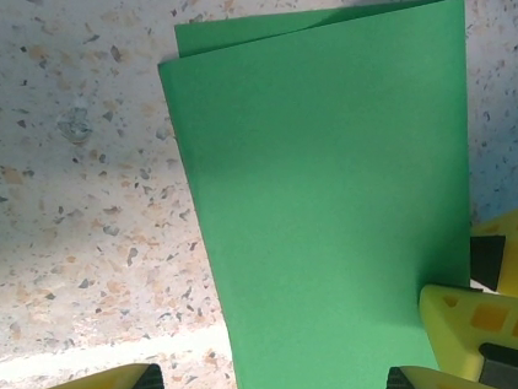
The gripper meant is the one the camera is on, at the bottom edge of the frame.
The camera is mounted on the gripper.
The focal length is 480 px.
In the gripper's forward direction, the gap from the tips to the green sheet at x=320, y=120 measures 7.5 centimeters.
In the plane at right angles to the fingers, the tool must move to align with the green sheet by 1.4 centimeters to the right and 3.2 centimeters up.
